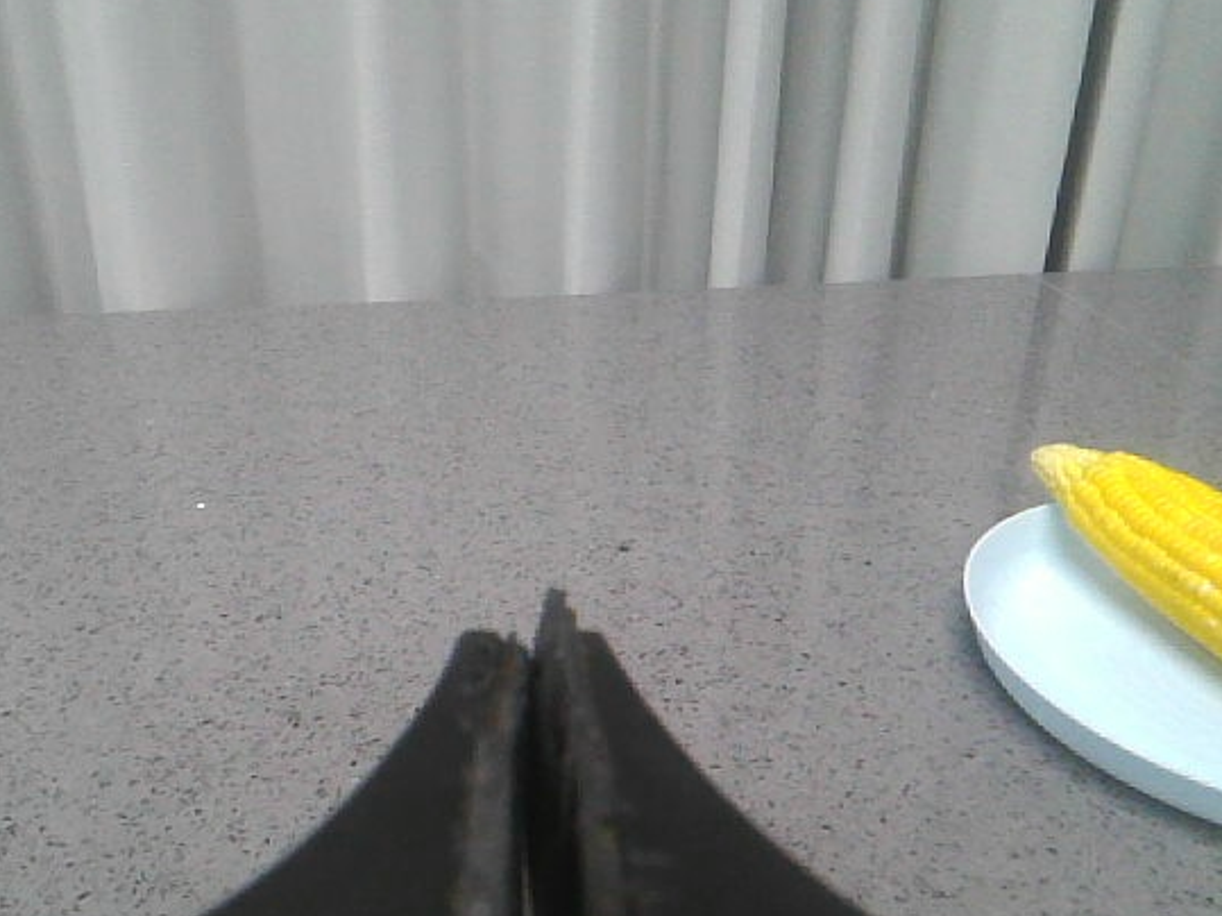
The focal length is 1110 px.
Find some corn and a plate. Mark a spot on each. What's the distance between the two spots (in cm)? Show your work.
Corn: pixel (1177, 536), depth ≈ 38.2 cm
Plate: pixel (1107, 676), depth ≈ 37.7 cm
Offset in the image plane ≈ 5.4 cm
Depth offset = 38.2 − 37.7 = 0.5 cm
Straight-line distance = √(offset in the image plane² + depth offset²) = √(5.4² + 0.5²) = 5.4 cm
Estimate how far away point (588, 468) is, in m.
0.528
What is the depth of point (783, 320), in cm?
71.8
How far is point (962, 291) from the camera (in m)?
0.767
